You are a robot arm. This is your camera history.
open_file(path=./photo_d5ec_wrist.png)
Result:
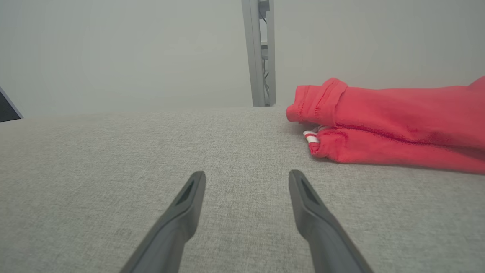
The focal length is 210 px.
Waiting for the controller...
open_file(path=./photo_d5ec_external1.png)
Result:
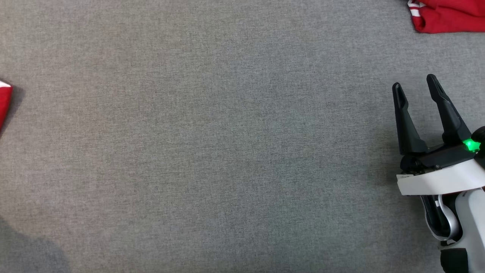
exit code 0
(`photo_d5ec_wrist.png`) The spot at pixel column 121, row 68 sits sixty-two centimetres from the camera.
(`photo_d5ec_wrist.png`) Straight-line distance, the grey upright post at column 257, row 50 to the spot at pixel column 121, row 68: forty centimetres.
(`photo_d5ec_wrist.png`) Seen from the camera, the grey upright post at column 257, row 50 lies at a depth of fifty-three centimetres.
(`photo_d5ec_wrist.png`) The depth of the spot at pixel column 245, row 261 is ten centimetres.
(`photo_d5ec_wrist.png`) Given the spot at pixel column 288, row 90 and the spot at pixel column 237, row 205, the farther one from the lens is the spot at pixel column 288, row 90.
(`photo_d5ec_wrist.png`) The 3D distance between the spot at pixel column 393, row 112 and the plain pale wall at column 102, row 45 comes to seventy-one centimetres.
